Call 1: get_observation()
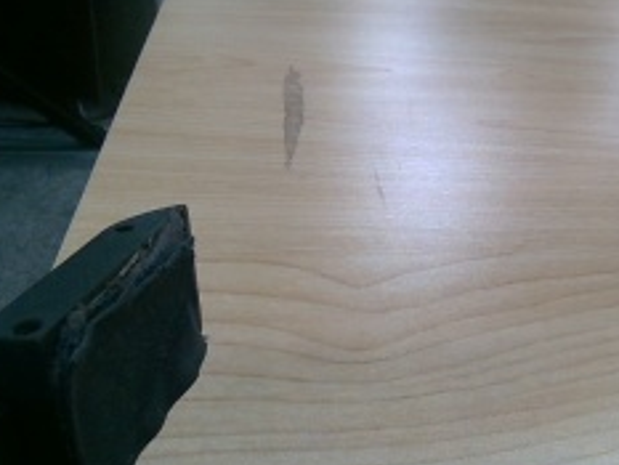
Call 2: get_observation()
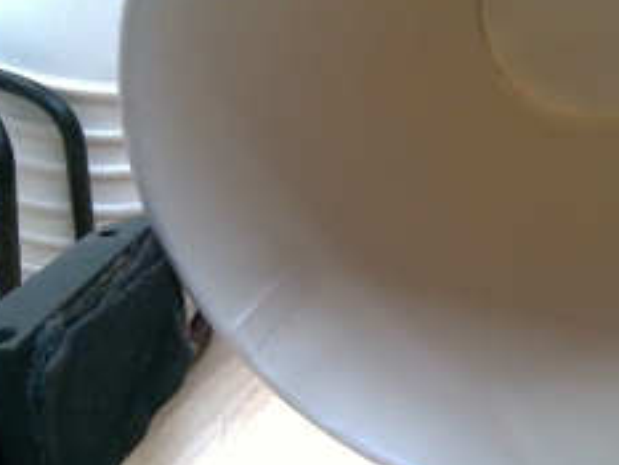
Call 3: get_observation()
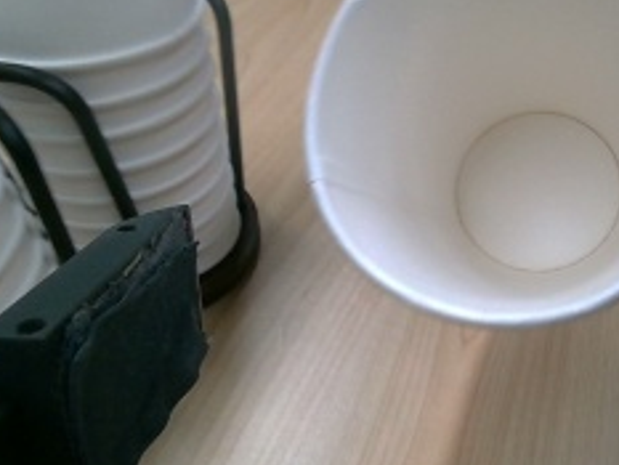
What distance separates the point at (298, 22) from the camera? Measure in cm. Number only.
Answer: 50.0
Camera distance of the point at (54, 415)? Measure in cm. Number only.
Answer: 6.9
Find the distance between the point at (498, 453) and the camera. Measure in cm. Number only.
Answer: 22.2
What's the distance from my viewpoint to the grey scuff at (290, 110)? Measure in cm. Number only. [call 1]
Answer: 26.9
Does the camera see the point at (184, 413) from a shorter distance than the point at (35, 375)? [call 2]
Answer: No
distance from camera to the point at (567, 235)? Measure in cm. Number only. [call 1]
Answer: 20.6
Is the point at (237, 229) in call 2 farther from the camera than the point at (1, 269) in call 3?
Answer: No
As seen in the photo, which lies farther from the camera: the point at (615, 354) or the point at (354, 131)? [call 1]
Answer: point at (354, 131)
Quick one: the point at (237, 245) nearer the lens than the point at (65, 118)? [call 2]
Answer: Yes
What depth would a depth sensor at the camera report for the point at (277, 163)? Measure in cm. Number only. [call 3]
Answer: 36.1
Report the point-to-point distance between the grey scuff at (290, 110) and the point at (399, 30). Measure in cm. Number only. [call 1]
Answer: 12.4
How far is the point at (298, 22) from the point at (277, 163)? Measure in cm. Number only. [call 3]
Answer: 19.6
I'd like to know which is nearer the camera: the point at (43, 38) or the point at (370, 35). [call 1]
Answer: point at (370, 35)
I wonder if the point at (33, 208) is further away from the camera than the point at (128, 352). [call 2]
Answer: Yes
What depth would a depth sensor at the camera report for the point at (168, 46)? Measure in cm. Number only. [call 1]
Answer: 31.3
